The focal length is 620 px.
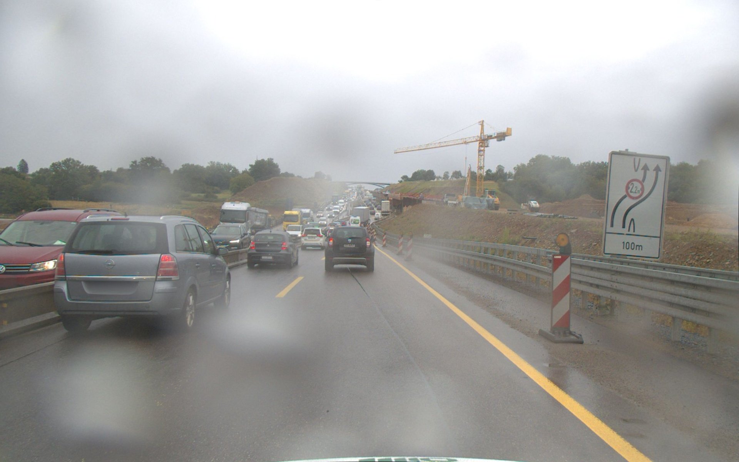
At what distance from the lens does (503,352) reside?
900cm

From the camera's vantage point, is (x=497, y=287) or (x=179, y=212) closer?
(x=179, y=212)

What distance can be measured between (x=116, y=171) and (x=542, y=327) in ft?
20.4

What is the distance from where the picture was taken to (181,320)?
8.37 meters

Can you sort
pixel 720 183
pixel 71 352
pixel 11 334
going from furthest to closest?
pixel 720 183, pixel 11 334, pixel 71 352

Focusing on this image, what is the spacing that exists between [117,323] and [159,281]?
68 cm

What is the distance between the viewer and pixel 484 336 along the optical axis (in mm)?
9264

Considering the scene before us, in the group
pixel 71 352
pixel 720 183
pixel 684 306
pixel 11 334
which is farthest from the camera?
pixel 720 183

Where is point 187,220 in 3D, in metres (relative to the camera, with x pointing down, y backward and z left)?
(-0.08, -8.02, 2.43)

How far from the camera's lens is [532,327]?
9217 millimetres

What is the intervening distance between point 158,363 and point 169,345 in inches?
13.1

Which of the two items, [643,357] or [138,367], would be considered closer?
[138,367]

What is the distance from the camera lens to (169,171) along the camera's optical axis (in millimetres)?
7817

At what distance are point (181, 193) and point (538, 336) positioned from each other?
5.37 m

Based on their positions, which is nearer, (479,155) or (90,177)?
(90,177)

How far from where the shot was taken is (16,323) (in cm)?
808

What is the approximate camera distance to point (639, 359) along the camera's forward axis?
28.7ft

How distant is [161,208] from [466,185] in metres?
4.32

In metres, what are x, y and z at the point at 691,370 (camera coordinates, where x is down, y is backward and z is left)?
(1.58, -7.21, -3.66)

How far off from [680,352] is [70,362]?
7872 mm

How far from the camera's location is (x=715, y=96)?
39.4 ft

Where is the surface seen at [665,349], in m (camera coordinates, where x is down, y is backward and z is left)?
(1.60, -8.55, -3.99)

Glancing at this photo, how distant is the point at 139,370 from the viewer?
7.55 metres
